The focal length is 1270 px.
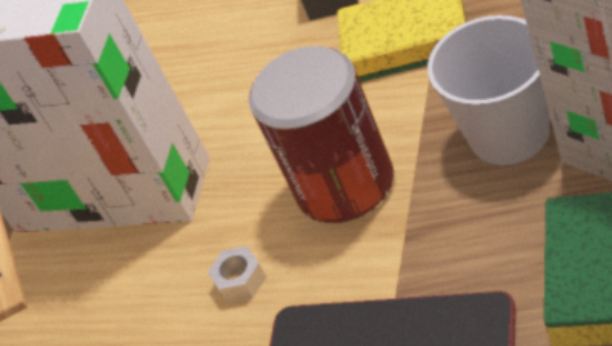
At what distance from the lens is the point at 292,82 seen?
2.762 feet

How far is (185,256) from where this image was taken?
92.4 cm

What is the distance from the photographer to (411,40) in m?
0.96

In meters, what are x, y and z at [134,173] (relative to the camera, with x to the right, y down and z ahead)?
(-0.121, 0.000, 0.909)

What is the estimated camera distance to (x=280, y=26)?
105.6cm

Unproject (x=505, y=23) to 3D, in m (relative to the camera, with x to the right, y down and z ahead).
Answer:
(0.137, -0.103, 0.870)

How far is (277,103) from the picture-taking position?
833 mm

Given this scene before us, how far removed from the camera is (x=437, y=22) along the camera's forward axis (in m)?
0.96

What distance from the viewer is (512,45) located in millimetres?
880

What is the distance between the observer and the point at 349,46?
0.97 metres

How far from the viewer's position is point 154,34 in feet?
3.61

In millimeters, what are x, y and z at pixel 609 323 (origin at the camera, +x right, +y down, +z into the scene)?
(179, 89, 751)
